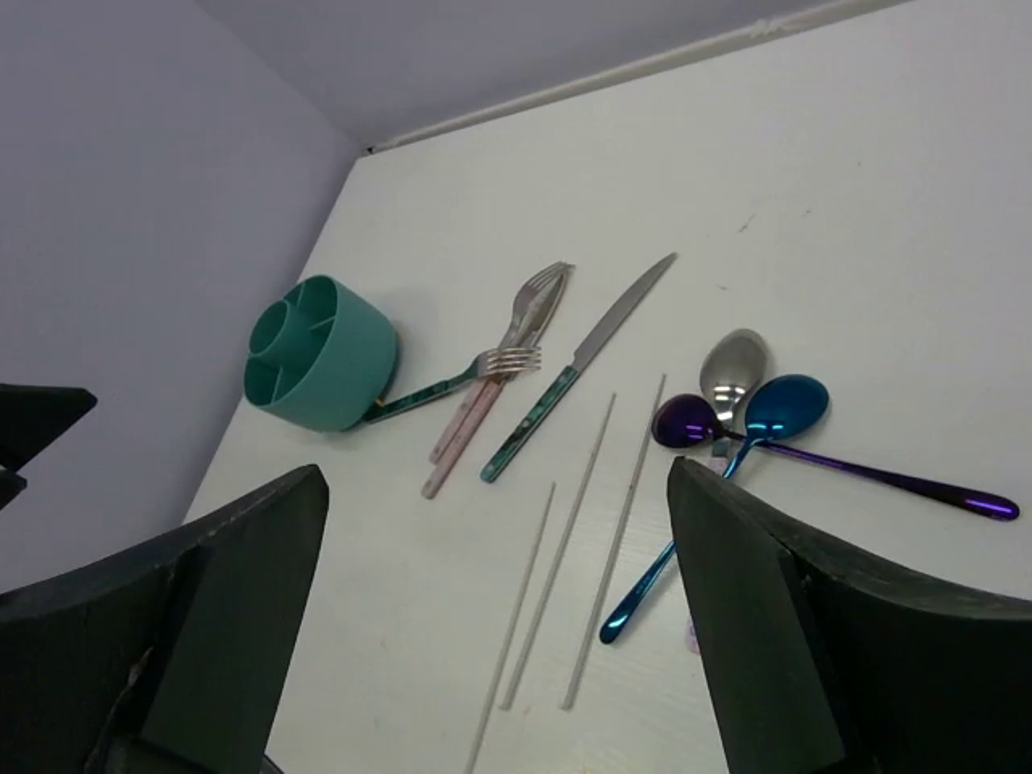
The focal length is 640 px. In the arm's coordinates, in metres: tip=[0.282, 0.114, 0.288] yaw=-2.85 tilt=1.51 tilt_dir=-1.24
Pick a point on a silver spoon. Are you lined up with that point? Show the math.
Silver spoon: pixel (734, 365)
Going straight down, the gripper lands at: (812, 667)
Gap right in the picture ~ 0.005 m (as if seen from straight overhead; perspective puts the point's pixel left of the landing spot)
Gap up in the picture ~ 0.175 m
Picture right, in the arm's axes = (cos(yaw), sin(yaw)) = (cos(-2.85), sin(-2.85)) = (-0.958, -0.287)
Picture up, in the arm's axes = (-sin(yaw), cos(yaw)) = (0.287, -0.958)
Move = gap right * picture right + gap up * picture up = 0.005 * (-0.958, -0.287) + 0.175 * (0.287, -0.958) = (0.045, -0.169) m
New position = tip + move = (0.282, 0.114) + (0.045, -0.169) = (0.327, -0.055) m
Length of the move = sqrt(0.045**2 + (-0.169)**2) = 0.175 m
Lined up (within 0.02 m)? 0.175 >= 0.02, so no
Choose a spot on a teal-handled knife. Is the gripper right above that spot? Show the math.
Teal-handled knife: pixel (573, 371)
Going straight down, the gripper lands at: (812, 667)
Gap right in the picture ~ -0.117 m
Gap up in the picture ~ 0.232 m
Picture right, in the arm's axes = (cos(yaw), sin(yaw)) = (cos(-2.85), sin(-2.85)) = (-0.958, -0.287)
Picture up, in the arm's axes = (-sin(yaw), cos(yaw)) = (0.287, -0.958)
Move = gap right * picture right + gap up * picture up = -0.117 * (-0.958, -0.287) + 0.232 * (0.287, -0.958) = (0.179, -0.189) m
New position = tip + move = (0.282, 0.114) + (0.179, -0.189) = (0.461, -0.075) m
Length of the move = sqrt(0.179**2 + (-0.189)**2) = 0.260 m
Lined up (within 0.02 m)? 0.260 >= 0.02, so no
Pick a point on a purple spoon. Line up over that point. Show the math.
Purple spoon: pixel (758, 444)
Going straight down, the gripper lands at: (812, 667)
Gap right in the picture ~ 0.005 m (as if seen from straight overhead; perspective puts the point's pixel left of the landing spot)
Gap up in the picture ~ 0.122 m
Picture right, in the arm's axes = (cos(yaw), sin(yaw)) = (cos(-2.85), sin(-2.85)) = (-0.958, -0.287)
Picture up, in the arm's axes = (-sin(yaw), cos(yaw)) = (0.287, -0.958)
Move = gap right * picture right + gap up * picture up = 0.005 * (-0.958, -0.287) + 0.122 * (0.287, -0.958) = (0.030, -0.118) m
New position = tip + move = (0.282, 0.114) + (0.030, -0.118) = (0.312, -0.004) m
Length of the move = sqrt(0.030**2 + (-0.118)**2) = 0.122 m
Lined up before moving (within 0.02 m)? 0.122 >= 0.02, so no
